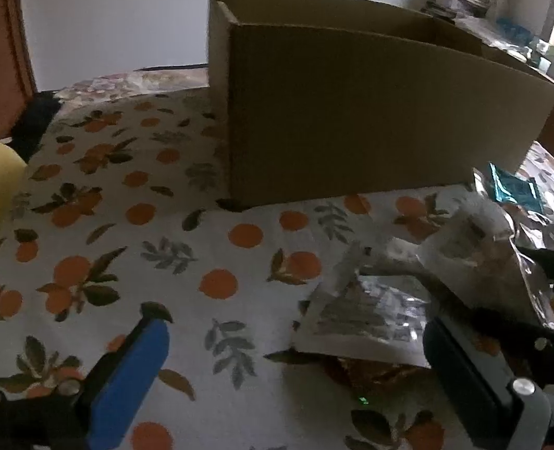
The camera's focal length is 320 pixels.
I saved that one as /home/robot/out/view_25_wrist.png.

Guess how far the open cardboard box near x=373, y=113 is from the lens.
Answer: About 18.3 cm
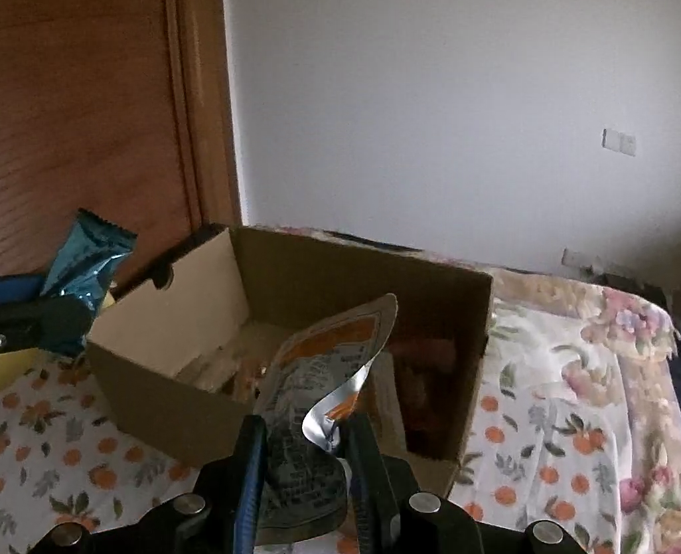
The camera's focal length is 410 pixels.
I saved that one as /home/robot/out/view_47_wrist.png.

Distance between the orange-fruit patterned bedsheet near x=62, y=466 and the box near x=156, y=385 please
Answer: About 17.5 cm
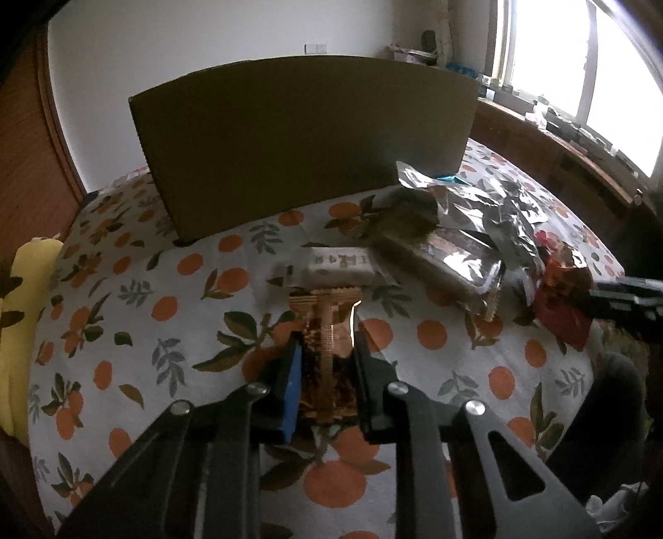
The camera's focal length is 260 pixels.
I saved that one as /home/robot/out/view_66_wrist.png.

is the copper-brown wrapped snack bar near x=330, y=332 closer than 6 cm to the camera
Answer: No
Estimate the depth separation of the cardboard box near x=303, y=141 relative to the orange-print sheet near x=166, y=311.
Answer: About 2.3 cm
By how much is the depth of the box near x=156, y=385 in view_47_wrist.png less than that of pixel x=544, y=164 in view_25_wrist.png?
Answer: 7.4 cm
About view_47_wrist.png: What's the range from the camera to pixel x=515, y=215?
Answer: About 183.4 cm
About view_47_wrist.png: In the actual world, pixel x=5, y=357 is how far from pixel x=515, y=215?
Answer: About 198.4 cm
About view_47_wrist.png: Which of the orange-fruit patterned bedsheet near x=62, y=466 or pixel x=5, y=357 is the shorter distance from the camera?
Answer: The orange-fruit patterned bedsheet near x=62, y=466
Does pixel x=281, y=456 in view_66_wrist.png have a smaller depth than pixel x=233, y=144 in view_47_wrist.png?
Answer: Yes
